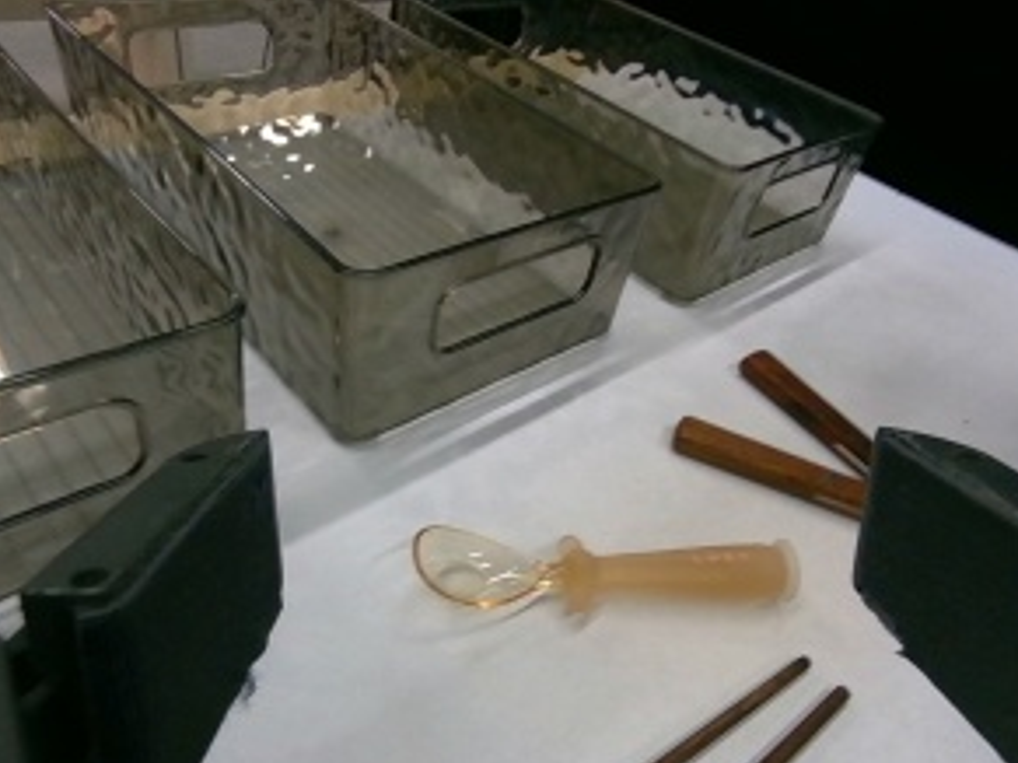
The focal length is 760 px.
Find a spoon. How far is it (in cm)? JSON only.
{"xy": [477, 568], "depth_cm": 25.2}
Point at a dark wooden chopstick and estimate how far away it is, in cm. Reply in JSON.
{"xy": [771, 376], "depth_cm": 34.2}
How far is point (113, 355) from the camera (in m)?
0.187
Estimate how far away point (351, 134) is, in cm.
46.6
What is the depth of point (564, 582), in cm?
25.1
